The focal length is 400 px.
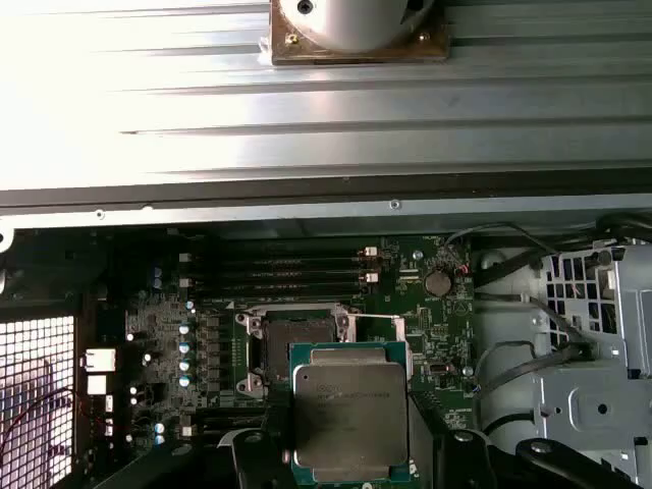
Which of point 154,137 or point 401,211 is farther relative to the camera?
point 154,137

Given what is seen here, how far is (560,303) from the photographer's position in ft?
1.025

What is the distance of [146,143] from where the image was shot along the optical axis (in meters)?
0.356

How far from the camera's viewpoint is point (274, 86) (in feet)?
1.175

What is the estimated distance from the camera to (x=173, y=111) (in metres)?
0.358

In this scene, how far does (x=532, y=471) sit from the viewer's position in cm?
9.5

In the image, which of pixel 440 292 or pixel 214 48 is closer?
pixel 440 292

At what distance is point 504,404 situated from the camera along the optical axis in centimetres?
32.7

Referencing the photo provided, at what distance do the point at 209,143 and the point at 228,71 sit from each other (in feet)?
0.223

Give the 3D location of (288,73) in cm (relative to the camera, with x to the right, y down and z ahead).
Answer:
(-3.3, -15.8, 35.9)

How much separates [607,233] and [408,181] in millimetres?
178

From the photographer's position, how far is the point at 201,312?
330 millimetres

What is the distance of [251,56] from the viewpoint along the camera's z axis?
361 millimetres

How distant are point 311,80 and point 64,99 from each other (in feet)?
0.737

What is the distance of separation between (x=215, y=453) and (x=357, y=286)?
0.762 feet

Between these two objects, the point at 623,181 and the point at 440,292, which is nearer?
the point at 623,181

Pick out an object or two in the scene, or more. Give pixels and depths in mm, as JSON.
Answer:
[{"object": "cpu", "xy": [346, 409], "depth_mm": 152}]

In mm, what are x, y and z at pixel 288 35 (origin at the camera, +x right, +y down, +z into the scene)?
(-33, -191, 356)
